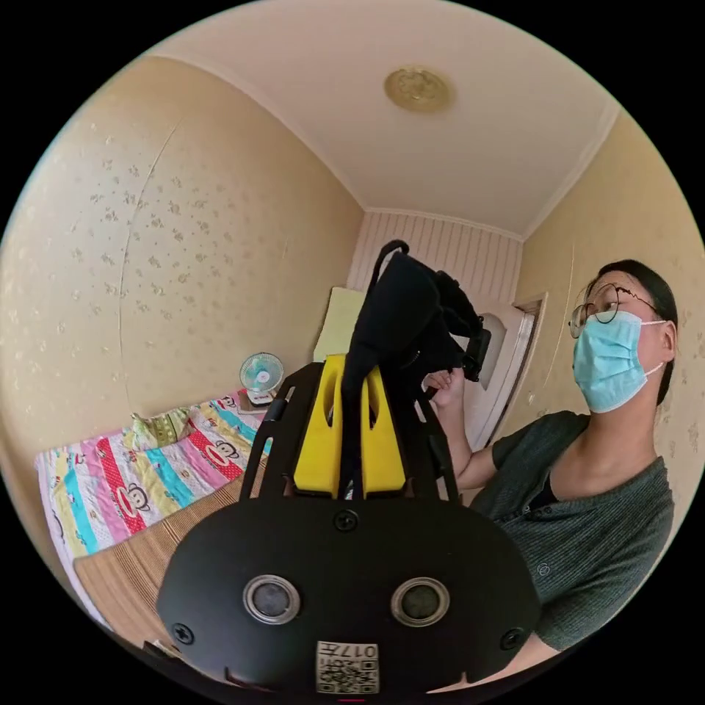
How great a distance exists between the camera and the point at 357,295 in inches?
87.28

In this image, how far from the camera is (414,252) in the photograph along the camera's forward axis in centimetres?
219.4

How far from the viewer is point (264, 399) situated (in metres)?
1.722
